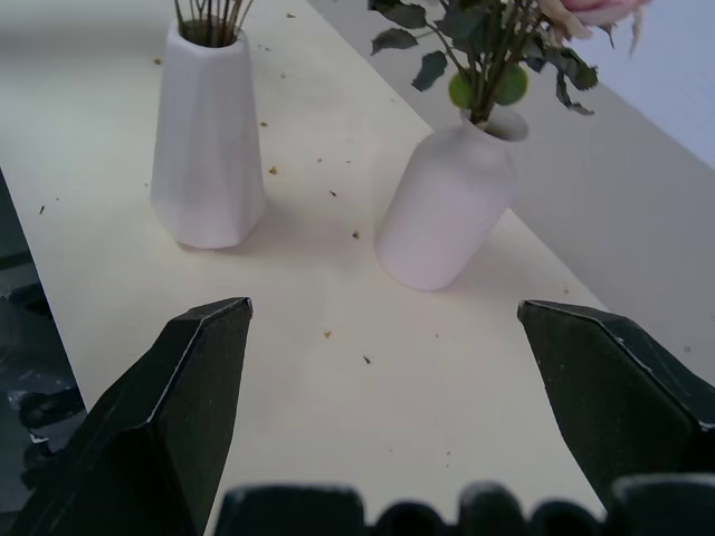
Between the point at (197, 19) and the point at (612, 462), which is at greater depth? The point at (197, 19).
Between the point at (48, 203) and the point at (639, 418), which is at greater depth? The point at (48, 203).
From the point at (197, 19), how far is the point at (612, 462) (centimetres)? Around 26.2 cm.
